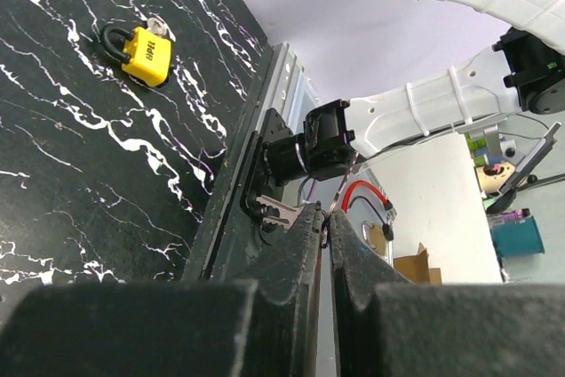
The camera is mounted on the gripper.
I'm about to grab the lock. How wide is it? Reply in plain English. Probably around 47 mm.
